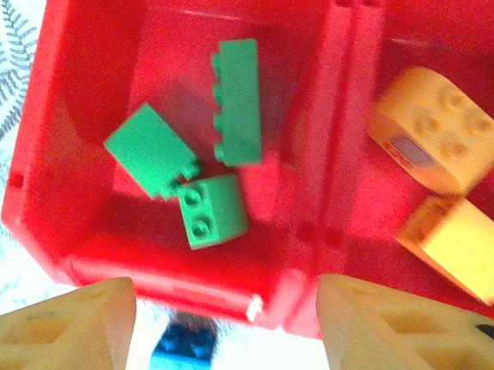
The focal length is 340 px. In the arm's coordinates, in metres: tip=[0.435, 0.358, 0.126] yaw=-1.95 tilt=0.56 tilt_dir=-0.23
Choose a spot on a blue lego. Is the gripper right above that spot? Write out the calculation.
Blue lego: at (182, 349)
Spot straight below the gripper: (240, 245)
Offset right in the picture ≈ -0.030 m
Offset up in the picture ≈ -0.051 m
Picture right, in the arm's axes = (cos(yaw), sin(yaw)) = (cos(-1.95), sin(-1.95)) = (-0.370, -0.929)
Picture up, in the arm's axes = (-sin(yaw), cos(yaw)) = (0.929, -0.370)
Move = offset right · picture right + offset up · picture up = -0.030 · (-0.370, -0.929) + (-0.051) · (0.929, -0.370) = (-0.036, 0.047) m
Target = tip + move = (0.435, 0.358) + (-0.036, 0.047) = (0.399, 0.405) m
Distance to move = √((-0.036)² + 0.047²) = 0.059 m
Lined up (within 0.02 m)? 0.059 ≥ 0.02, so no
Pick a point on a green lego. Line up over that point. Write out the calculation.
Green lego: at (144, 145)
Spot straight below the gripper: (240, 245)
Offset right in the picture ≈ -0.047 m
Offset up in the picture ≈ 0.055 m
Picture right, in the arm's axes = (cos(yaw), sin(yaw)) = (cos(-1.95), sin(-1.95)) = (-0.370, -0.929)
Picture up, in the arm's axes = (-sin(yaw), cos(yaw)) = (0.929, -0.370)
Move = offset right · picture right + offset up · picture up = -0.047 · (-0.370, -0.929) + 0.055 · (0.929, -0.370) = (0.068, 0.023) m
Target = tip + move = (0.435, 0.358) + (0.068, 0.023) = (0.503, 0.381) m
Distance to move = √(0.068² + 0.023²) = 0.072 m
Lined up to begin with (within 0.02 m)? 0.072 ≥ 0.02, so no
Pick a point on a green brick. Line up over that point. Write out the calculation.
Green brick: at (235, 91)
Spot straight below the gripper: (240, 245)
Offset right in the picture ≈ 0.001 m
Offset up in the picture ≈ 0.081 m
Picture right, in the arm's axes = (cos(yaw), sin(yaw)) = (cos(-1.95), sin(-1.95)) = (-0.370, -0.929)
Picture up, in the arm's axes = (-sin(yaw), cos(yaw)) = (0.929, -0.370)
Move = offset right · picture right + offset up · picture up = 0.001 · (-0.370, -0.929) + 0.081 · (0.929, -0.370) = (0.075, -0.031) m
Target = tip + move = (0.435, 0.358) + (0.075, -0.031) = (0.510, 0.327) m
Distance to move = √(0.075² + (-0.031)²) = 0.081 m
Lined up to begin with (within 0.02 m)? 0.081 ≥ 0.02, so no
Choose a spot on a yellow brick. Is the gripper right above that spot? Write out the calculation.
Yellow brick: at (424, 122)
Spot straight below the gripper: (240, 245)
Offset right in the picture ≈ 0.089 m
Offset up in the picture ≈ 0.061 m
Picture right, in the arm's axes = (cos(yaw), sin(yaw)) = (cos(-1.95), sin(-1.95)) = (-0.370, -0.929)
Picture up, in the arm's axes = (-sin(yaw), cos(yaw)) = (0.929, -0.370)
Move = offset right · picture right + offset up · picture up = 0.089 · (-0.370, -0.929) + 0.061 · (0.929, -0.370) = (0.024, -0.105) m
Target = tip + move = (0.435, 0.358) + (0.024, -0.105) = (0.459, 0.253) m
Distance to move = √(0.024² + (-0.105)²) = 0.108 m
Lined up (within 0.02 m)? 0.108 ≥ 0.02, so no
